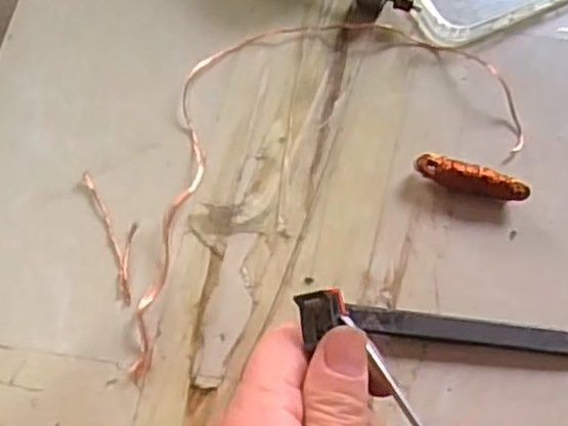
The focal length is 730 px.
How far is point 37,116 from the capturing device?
360mm

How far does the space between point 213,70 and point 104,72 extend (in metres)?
0.056

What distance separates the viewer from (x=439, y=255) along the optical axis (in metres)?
0.335

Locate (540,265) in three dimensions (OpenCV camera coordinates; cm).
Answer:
(11.8, 2.4, 33.4)

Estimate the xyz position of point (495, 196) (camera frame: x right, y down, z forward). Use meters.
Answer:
(0.099, -0.008, 0.340)

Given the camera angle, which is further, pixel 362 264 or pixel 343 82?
pixel 343 82

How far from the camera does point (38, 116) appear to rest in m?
0.361

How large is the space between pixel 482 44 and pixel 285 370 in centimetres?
22.4

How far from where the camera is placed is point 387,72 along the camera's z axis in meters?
0.370

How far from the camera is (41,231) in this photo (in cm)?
33.7

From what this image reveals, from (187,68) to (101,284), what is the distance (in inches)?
4.69

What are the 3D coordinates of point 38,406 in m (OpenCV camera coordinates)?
(-0.104, 0.082, 0.308)

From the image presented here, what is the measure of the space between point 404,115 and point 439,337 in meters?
0.111

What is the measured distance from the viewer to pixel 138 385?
0.311 meters

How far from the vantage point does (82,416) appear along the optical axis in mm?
306

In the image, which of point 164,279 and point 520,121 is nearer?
point 164,279

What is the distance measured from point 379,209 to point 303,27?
0.109m

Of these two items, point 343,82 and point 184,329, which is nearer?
point 184,329

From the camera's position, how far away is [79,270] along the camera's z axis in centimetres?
32.9

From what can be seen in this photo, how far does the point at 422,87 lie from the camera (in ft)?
1.203

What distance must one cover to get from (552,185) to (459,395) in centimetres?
11.2
